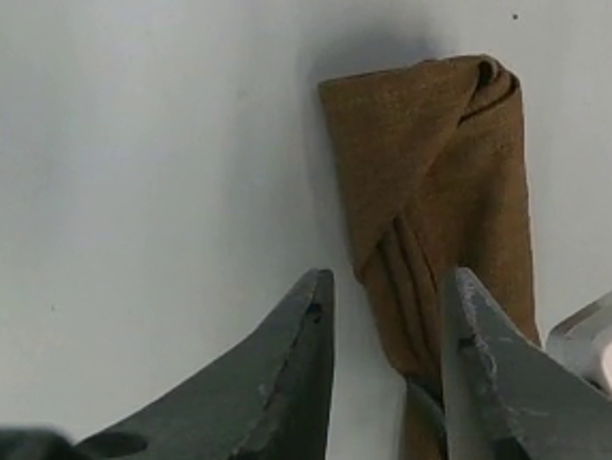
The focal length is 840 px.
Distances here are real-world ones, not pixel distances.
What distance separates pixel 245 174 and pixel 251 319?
0.053 meters

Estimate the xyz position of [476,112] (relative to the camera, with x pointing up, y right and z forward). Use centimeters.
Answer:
(4.6, 6.5, 31.6)

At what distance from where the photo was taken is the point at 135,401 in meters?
0.288

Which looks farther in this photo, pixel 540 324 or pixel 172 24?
pixel 540 324

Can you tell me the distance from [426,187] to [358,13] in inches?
2.78

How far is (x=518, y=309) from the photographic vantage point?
35.6cm

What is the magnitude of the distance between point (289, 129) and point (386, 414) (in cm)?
13.0

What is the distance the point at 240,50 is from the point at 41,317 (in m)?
0.106

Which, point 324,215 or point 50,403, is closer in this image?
point 50,403

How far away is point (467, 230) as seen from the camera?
335mm

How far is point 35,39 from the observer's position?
247 millimetres

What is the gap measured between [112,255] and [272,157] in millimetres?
65

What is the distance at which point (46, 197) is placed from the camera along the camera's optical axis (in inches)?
10.15

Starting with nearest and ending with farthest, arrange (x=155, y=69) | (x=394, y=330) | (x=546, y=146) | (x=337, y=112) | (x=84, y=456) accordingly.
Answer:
(x=84, y=456), (x=155, y=69), (x=337, y=112), (x=394, y=330), (x=546, y=146)

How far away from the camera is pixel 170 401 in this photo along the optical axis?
92mm

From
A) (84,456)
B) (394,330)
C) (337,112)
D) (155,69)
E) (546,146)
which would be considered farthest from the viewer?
(546,146)

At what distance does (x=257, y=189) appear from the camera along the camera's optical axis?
0.296 meters

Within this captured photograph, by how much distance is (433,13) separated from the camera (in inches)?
12.80

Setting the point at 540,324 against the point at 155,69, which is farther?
the point at 540,324

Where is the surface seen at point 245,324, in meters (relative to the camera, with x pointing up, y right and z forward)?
(-0.032, -0.022, 0.304)

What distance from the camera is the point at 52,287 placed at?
26.4cm

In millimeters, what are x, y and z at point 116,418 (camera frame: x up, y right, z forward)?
(-61, -62, 285)

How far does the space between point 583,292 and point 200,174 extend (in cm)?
22.1
